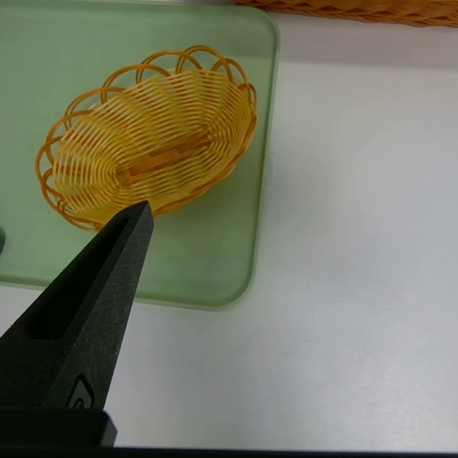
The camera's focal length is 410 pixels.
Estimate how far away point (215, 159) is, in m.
0.34
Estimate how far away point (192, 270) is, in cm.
35.5
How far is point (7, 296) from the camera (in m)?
0.37
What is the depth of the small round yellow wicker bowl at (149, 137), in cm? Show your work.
Actual size: about 18.2 cm
Edges: (45, 199), (247, 80)
Size in the image = sqrt((247 - 45)^2 + (199 - 80)^2) = 234 px
Distance = focal length * actual size / size in the image = 410 * 18.2 / 234 = 31.9 cm
